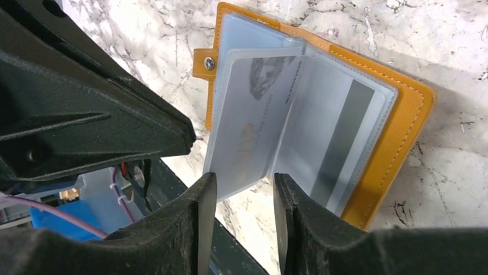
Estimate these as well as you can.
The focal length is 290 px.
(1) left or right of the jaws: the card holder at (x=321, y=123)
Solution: Right.
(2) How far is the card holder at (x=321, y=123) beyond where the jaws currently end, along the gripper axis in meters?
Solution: 0.027m.
